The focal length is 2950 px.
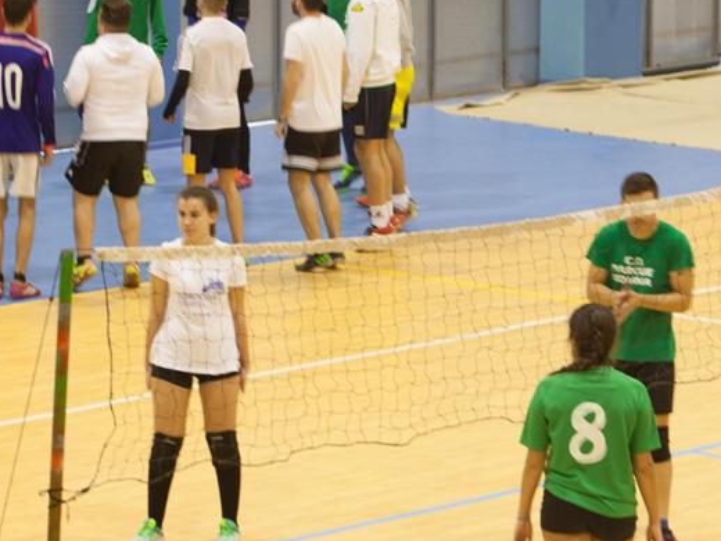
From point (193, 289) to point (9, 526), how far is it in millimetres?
1957

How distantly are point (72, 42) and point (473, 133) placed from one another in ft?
13.7

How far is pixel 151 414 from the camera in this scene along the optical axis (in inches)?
749

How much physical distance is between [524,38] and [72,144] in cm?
639

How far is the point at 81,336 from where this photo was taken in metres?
21.2

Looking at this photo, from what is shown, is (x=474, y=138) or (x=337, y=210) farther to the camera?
(x=474, y=138)

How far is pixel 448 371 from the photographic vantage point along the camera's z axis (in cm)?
1995

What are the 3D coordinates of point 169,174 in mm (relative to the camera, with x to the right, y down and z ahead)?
(-1777, -899, 27756)

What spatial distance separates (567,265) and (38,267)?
13.8 feet

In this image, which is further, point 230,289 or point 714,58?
point 714,58

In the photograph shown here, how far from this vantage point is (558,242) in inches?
976

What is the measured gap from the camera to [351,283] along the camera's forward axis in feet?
75.0

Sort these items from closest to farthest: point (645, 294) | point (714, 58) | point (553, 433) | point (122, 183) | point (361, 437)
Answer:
point (553, 433) < point (645, 294) < point (361, 437) < point (122, 183) < point (714, 58)

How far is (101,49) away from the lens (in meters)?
21.8

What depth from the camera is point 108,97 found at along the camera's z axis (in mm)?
21942

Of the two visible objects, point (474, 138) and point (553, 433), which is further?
point (474, 138)

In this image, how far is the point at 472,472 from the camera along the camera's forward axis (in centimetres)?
1758

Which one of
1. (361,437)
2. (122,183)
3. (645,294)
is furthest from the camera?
(122,183)

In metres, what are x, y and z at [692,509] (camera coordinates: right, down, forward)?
(1.88, 1.35, 16.58)

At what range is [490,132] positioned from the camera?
29964 millimetres

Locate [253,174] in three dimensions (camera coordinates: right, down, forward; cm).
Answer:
(-100, -90, 2778)

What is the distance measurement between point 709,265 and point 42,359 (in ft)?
19.3

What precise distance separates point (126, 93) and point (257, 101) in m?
8.13
